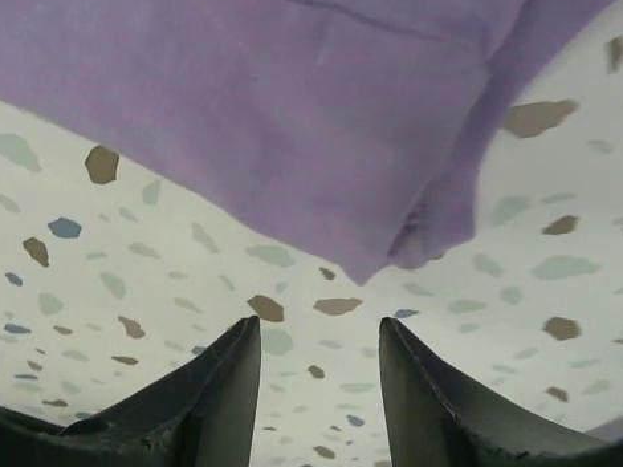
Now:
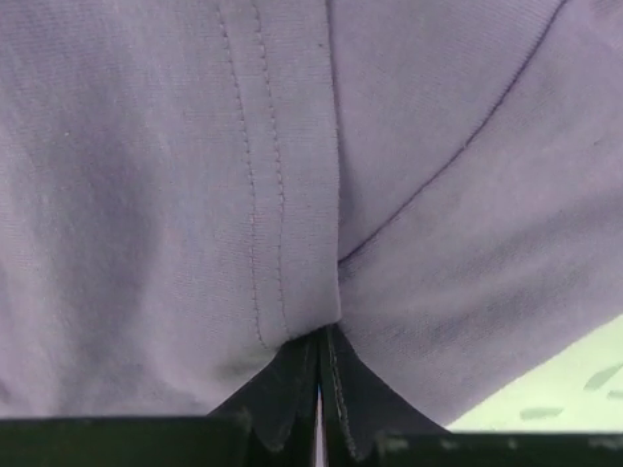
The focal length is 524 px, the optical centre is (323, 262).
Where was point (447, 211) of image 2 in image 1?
out of view
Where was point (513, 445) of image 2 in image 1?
on the gripper
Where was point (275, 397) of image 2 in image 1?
on the gripper
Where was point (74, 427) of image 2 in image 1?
on the gripper
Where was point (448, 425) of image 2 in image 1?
on the gripper
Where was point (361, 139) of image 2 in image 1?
out of view
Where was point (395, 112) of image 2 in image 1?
out of view
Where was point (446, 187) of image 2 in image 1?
out of view
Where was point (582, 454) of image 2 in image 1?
on the gripper
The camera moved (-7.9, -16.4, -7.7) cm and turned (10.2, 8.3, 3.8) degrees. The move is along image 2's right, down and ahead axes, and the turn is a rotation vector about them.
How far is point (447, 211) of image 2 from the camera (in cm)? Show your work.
Same point in image 1: out of view, so can't triangulate
Depth by eye ~ 12.5 cm
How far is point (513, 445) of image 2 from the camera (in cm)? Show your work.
Same point in image 1: it moves with the camera, so can't triangulate
Depth by eye ~ 3.3 cm
